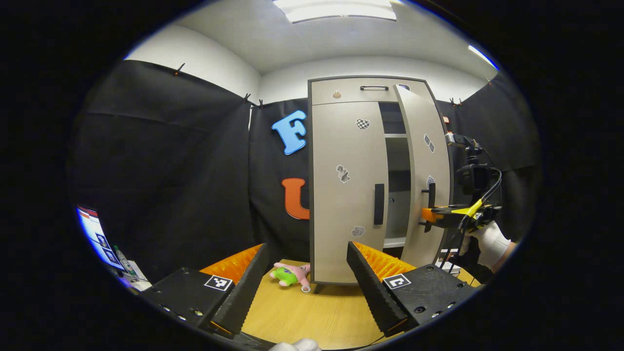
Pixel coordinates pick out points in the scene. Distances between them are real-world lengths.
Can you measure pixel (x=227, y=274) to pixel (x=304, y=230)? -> 98.5 cm
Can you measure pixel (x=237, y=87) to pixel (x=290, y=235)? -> 162.5 cm
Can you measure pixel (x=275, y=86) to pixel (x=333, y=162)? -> 150.1 cm
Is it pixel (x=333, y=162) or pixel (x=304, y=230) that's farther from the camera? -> pixel (x=304, y=230)
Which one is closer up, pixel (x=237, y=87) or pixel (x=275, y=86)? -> pixel (x=237, y=87)
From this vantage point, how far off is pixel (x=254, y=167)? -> 105.5 cm
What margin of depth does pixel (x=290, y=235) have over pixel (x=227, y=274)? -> 94.7 cm
